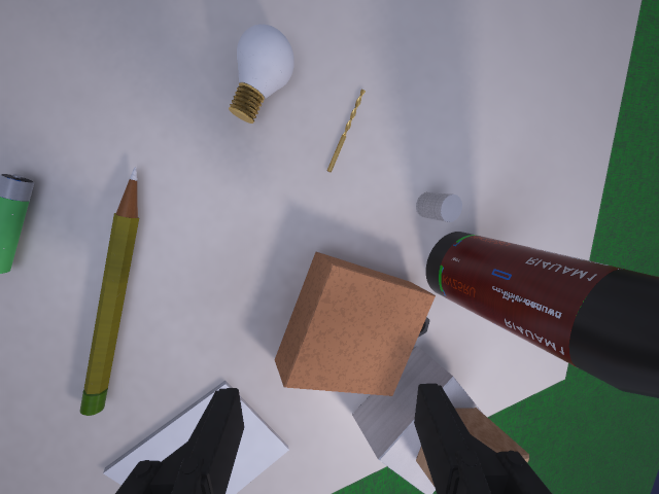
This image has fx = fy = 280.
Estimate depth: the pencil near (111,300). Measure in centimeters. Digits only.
15
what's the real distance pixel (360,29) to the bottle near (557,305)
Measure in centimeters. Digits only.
19
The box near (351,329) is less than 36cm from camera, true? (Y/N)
Y
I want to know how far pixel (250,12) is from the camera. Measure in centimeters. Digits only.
15
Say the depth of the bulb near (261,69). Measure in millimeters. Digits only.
134
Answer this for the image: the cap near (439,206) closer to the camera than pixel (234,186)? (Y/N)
N
